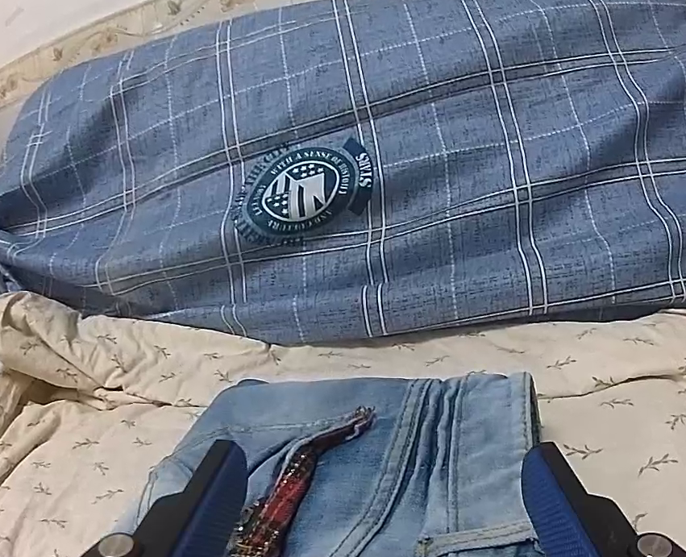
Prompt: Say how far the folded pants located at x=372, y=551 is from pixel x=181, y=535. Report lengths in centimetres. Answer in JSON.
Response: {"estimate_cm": 13.5}

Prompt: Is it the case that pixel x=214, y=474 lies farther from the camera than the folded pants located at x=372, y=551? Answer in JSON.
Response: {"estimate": false}

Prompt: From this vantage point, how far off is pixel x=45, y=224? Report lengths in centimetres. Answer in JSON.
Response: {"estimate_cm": 61.7}

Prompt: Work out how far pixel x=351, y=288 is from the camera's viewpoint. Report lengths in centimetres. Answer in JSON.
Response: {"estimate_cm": 51.0}

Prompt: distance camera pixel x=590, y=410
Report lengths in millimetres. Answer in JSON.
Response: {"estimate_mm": 321}

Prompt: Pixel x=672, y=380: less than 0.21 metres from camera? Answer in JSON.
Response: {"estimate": false}

